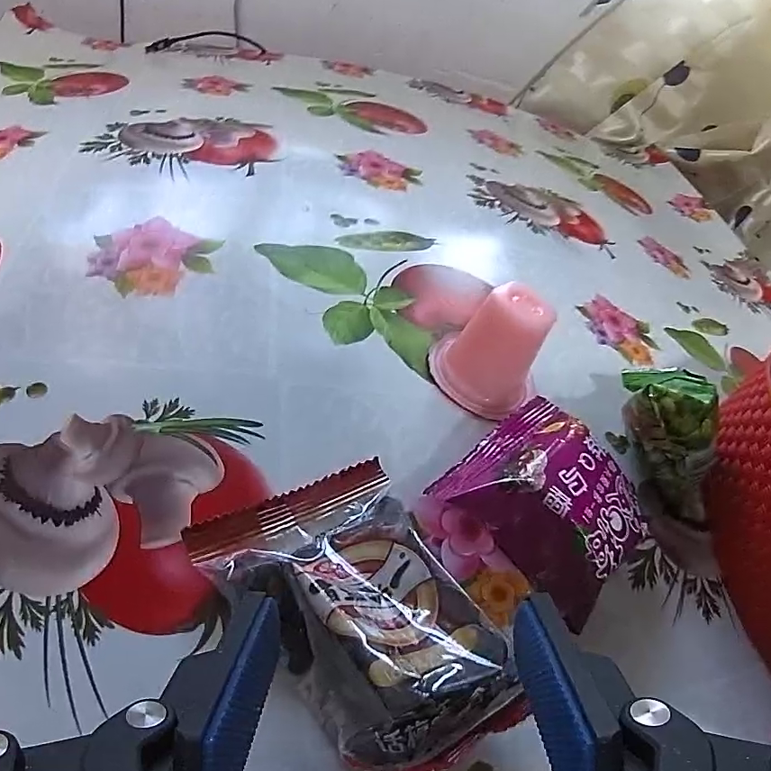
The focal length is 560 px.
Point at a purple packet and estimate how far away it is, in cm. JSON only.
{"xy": [557, 505], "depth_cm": 15.3}
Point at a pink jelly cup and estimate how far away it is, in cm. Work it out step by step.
Pixel: (483, 363)
Opposite edges: (452, 399), (550, 307)
Span in the image = √((550 − 452)² + (399 − 307)²) = 134 px
Physical span ≈ 5.2 cm
Depth = focal length × physical span / span in the image = 560 × 5.2 / 134 = 21.7 cm
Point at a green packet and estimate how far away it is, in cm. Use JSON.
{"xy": [667, 412], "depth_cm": 18.8}
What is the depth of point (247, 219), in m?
0.24
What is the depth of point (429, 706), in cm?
11.1
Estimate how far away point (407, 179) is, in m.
0.32
